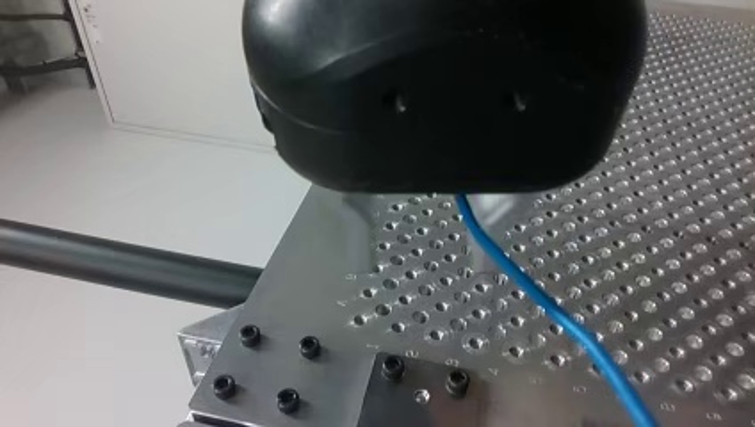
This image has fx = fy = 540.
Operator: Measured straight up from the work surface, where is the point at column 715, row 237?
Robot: Its height is 0mm.
